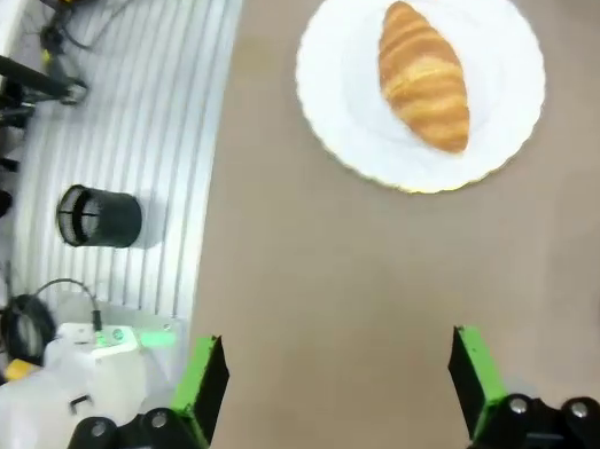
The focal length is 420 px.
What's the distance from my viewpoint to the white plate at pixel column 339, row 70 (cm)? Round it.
Approximately 36 centimetres
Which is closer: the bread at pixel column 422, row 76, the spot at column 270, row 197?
The bread at pixel column 422, row 76
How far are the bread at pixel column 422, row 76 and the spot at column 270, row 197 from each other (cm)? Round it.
Approximately 17 centimetres
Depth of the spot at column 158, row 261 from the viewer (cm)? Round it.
Approximately 56 centimetres
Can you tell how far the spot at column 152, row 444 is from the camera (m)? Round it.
Approximately 0.09 metres
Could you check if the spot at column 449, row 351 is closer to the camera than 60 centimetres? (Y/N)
Y
